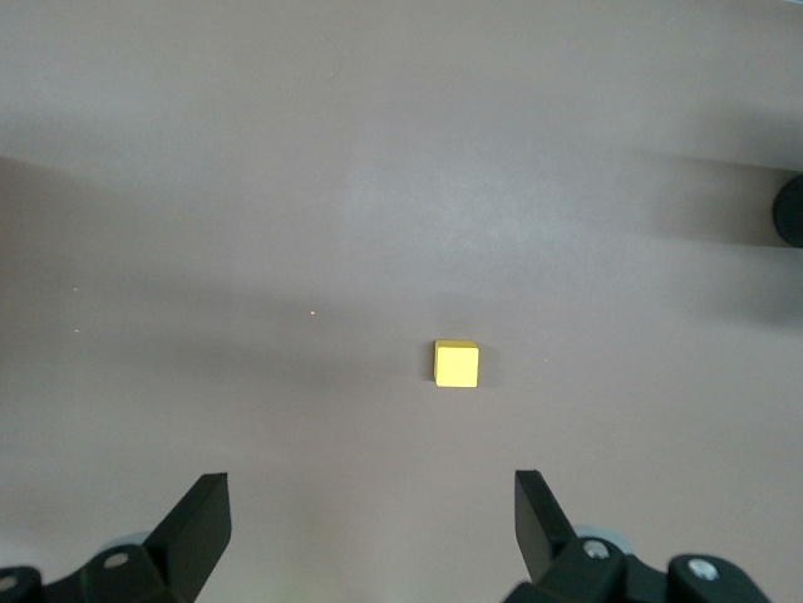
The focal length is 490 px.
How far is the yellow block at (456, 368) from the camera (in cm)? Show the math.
Physical size ≈ 5.6 cm
Opposite edges: (456, 341), (456, 386)
Size in pixels = 386 - 341 = 45 px
Depth = focal length · physical size / size in pixels = 490 · 5.6 / 45 = 61.0 cm
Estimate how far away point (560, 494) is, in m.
0.660
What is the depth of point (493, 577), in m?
0.675
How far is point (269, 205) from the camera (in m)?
0.619
